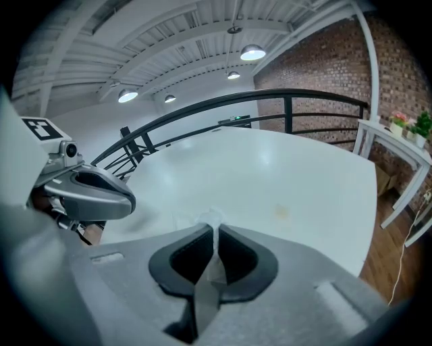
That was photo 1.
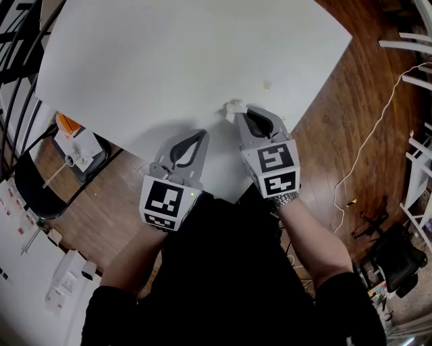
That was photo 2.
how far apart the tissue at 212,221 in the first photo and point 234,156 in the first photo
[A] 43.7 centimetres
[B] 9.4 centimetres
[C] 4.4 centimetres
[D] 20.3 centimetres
[D] 20.3 centimetres
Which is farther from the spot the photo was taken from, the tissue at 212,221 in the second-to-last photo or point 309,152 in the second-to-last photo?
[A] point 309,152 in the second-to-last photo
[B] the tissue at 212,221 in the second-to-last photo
[A] point 309,152 in the second-to-last photo
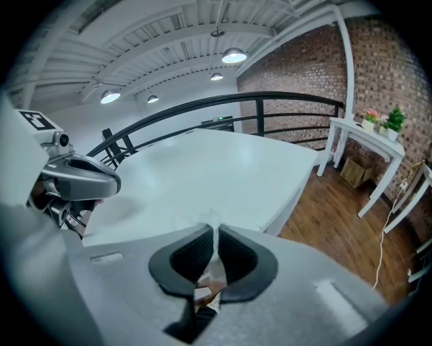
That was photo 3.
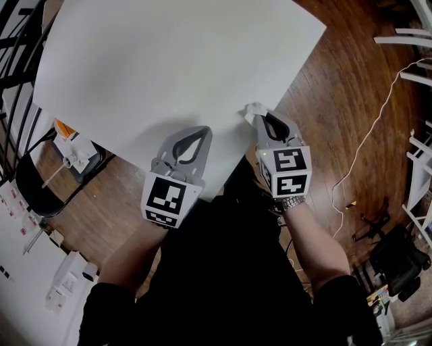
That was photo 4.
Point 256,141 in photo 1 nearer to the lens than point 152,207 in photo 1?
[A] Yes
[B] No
[B] No
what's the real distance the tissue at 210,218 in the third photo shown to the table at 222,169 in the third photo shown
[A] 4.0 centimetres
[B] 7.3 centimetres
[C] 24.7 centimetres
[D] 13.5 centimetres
[D] 13.5 centimetres
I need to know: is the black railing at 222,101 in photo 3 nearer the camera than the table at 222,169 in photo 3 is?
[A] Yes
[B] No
[B] No
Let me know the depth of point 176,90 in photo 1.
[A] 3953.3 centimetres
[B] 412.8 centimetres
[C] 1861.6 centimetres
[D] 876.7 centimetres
[B] 412.8 centimetres
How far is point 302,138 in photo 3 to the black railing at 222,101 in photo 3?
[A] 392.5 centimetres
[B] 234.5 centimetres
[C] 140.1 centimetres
[B] 234.5 centimetres
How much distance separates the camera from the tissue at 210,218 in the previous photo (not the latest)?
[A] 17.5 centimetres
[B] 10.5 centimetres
[B] 10.5 centimetres
